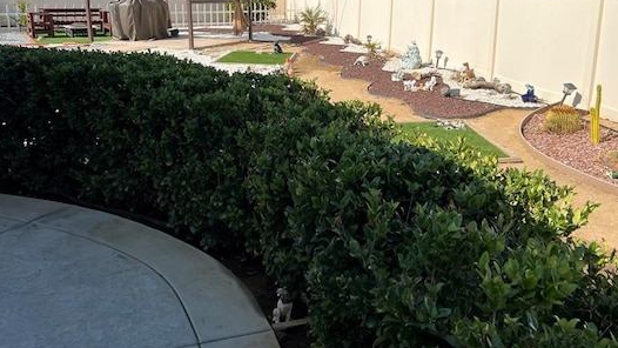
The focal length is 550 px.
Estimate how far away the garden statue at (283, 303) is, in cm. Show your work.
Opposite edges: (284, 287), (278, 323)
Actual span ~ 20.0 cm
Span in the image = sqrt((284 - 278)**2 + (323 - 287)**2) = 36 px
Distance = focal length * actual span / span in the image = 550 * 20.0 / 36 = 305.6 cm
